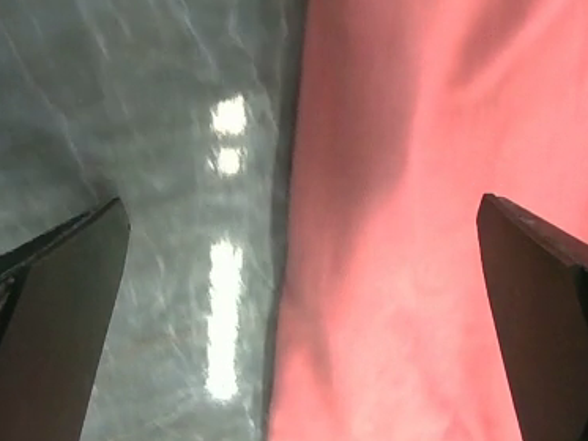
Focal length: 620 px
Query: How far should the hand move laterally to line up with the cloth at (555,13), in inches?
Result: Probably 2.8 in right.
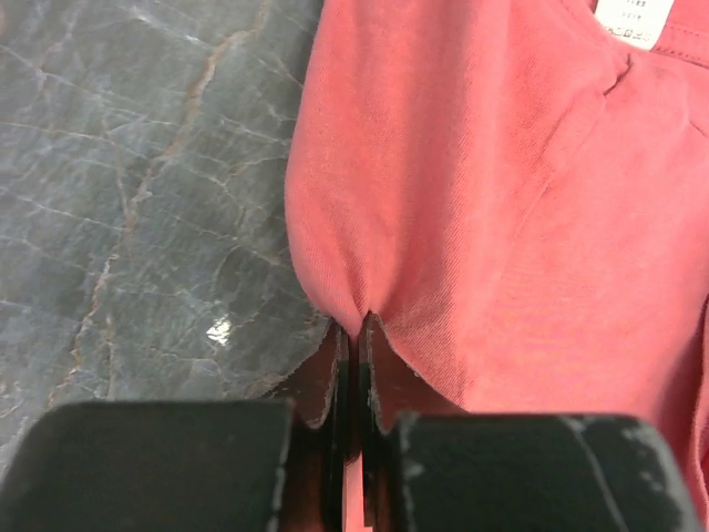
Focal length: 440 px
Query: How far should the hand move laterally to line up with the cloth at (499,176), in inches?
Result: Probably 1.9 in right.
